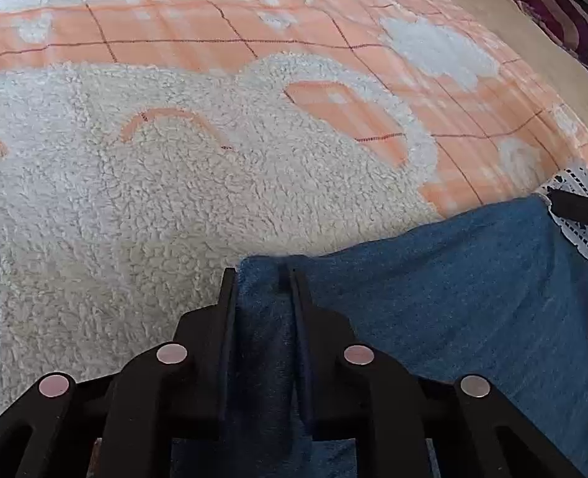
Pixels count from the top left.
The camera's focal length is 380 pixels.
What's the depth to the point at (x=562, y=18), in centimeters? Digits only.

71.8

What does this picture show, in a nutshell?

It shows a dark gripper at a fold of blue cloth that rests on a peach and off-white patterned fabric.

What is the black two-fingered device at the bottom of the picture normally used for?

It is a gripper, used for grasping and picking things up.

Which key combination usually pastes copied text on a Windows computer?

Ctrl+V

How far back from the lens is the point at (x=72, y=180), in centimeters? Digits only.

11.9

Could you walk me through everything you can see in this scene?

A dark blue piece of cloth with a raised fold lies on top of a patterned fabric in pale grey-white and peach-orange with thin lines. Two dark gripper fingers with round metallic fasteners reach in from the bottom edge, around the fold. At the right edge there is a bit of something dark and a white, perforated-looking piece.

